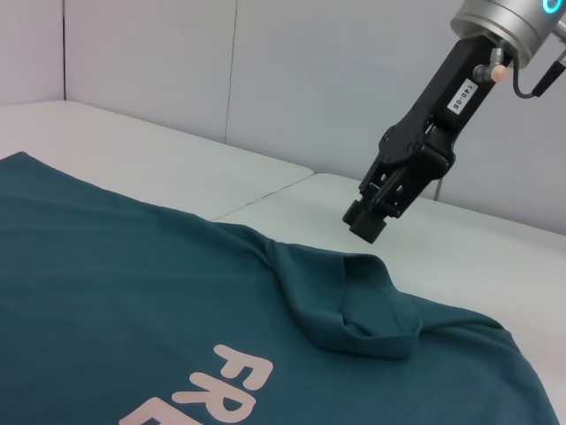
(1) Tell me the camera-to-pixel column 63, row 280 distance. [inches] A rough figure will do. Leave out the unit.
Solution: 18
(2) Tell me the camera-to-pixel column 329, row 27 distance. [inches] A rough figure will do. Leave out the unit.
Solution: 33
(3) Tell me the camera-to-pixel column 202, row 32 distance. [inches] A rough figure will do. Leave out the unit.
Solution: 37
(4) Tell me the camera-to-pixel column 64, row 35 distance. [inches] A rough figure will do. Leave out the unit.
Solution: 42
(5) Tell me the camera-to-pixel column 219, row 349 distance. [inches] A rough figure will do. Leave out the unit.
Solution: 16
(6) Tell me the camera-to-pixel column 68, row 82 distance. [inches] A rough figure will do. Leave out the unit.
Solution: 44
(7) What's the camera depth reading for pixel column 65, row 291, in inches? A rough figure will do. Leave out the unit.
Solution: 18
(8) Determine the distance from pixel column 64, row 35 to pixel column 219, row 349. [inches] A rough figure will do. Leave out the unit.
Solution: 35
